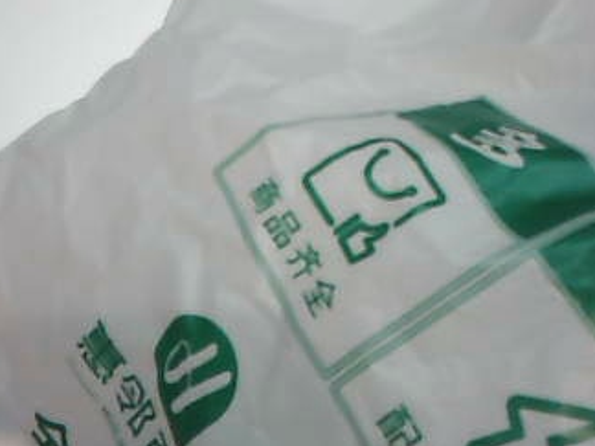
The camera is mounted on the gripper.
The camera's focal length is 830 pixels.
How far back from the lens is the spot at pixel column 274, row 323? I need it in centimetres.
15.2 cm
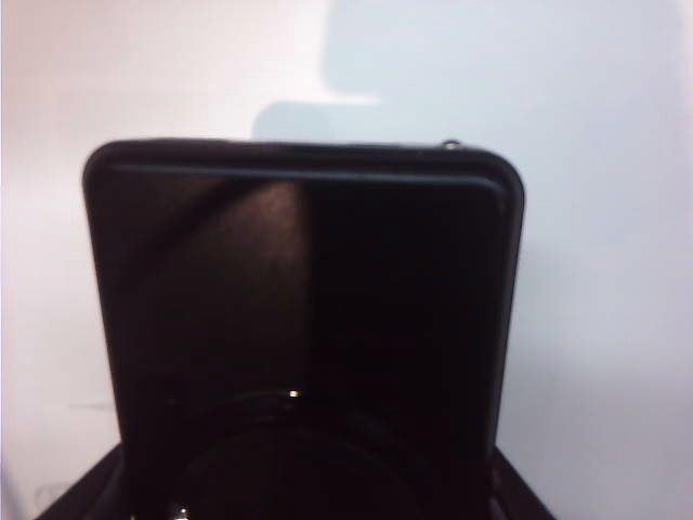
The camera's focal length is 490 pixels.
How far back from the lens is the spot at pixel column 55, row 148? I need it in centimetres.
15.6 cm
